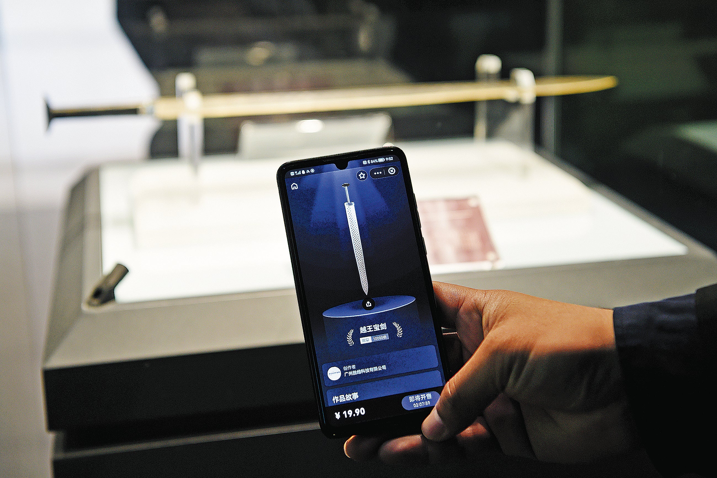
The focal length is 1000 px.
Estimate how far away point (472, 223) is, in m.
0.74
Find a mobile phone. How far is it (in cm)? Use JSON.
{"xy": [363, 291], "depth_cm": 55.1}
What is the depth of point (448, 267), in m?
0.71
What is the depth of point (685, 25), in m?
0.82
